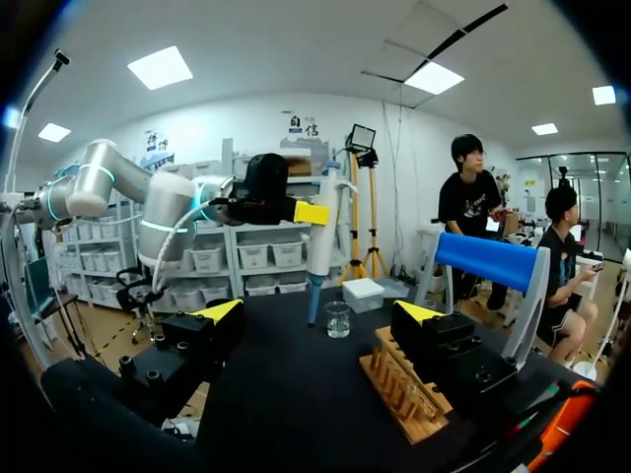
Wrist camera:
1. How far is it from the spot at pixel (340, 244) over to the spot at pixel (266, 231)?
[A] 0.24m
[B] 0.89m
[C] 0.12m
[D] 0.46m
[B] 0.89m
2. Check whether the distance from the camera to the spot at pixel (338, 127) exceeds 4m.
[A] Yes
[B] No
[B] No
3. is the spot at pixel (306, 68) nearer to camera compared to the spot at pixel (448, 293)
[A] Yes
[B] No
[B] No
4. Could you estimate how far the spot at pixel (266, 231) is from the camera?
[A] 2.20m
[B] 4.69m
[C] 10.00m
[A] 2.20m
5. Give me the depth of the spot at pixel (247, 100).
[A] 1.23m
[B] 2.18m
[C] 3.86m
[B] 2.18m
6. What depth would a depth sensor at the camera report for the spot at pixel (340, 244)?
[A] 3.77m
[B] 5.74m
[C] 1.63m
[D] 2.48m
[D] 2.48m
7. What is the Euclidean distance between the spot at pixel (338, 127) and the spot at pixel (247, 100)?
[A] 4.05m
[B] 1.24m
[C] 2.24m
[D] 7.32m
[B] 1.24m
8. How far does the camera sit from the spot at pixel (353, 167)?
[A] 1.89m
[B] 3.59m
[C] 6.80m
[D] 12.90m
[A] 1.89m
